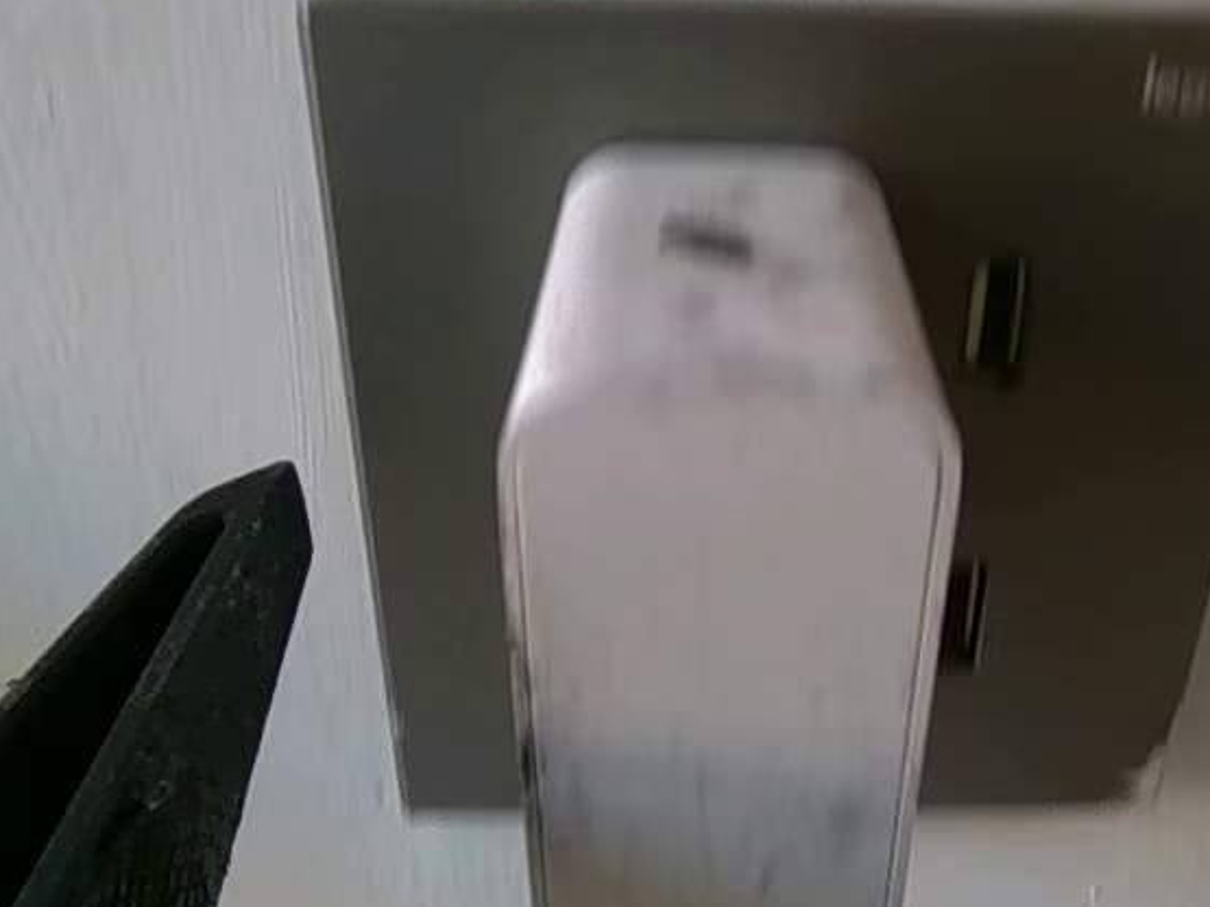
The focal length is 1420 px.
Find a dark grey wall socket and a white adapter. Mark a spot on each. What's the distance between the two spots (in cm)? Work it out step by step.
Dark grey wall socket: pixel (1082, 142), depth ≈ 12.5 cm
White adapter: pixel (733, 448), depth ≈ 8.7 cm
Offset across the image ≈ 4.3 cm
Depth offset = 12.5 − 8.7 = 3.8 cm
Distance = √(offset across the image² + depth offset²) = √(4.3² + 3.8²) = 5.7 cm
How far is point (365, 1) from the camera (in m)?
0.12
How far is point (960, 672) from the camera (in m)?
0.15
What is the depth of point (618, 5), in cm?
11.9
